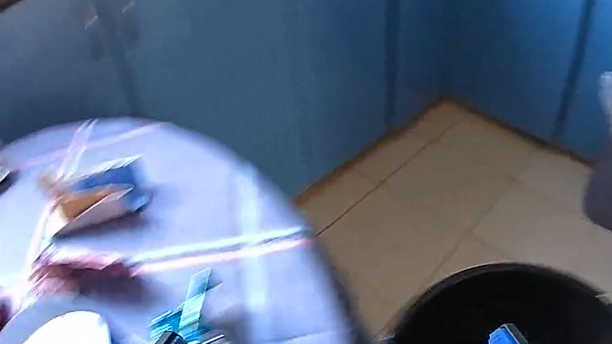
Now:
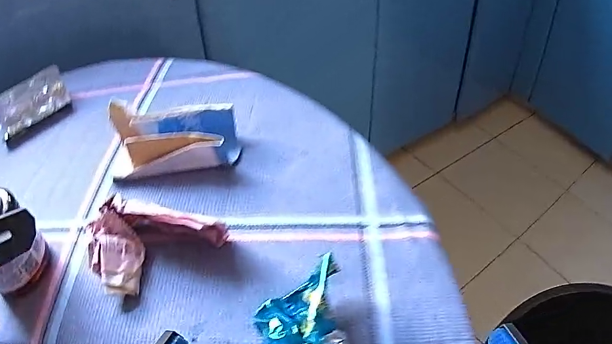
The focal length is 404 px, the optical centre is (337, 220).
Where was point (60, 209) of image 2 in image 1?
[10, 265]
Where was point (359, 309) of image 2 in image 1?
[243, 313]
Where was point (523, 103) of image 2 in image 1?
[459, 102]
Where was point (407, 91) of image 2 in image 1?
[337, 110]
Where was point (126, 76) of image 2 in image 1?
[57, 143]
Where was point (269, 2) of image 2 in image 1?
[186, 49]
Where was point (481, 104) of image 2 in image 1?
[416, 110]
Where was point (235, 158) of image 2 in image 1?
[139, 205]
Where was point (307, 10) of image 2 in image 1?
[224, 50]
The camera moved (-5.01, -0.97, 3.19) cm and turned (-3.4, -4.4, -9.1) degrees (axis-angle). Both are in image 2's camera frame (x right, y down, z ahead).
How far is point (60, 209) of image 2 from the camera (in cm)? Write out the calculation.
Same point in image 1: (10, 265)
Lens distortion: too large to triangulate
Depth ~ 21.1 cm
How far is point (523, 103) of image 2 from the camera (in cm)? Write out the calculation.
Same point in image 1: (459, 102)
Lens distortion: too large to triangulate
Depth ~ 134.1 cm
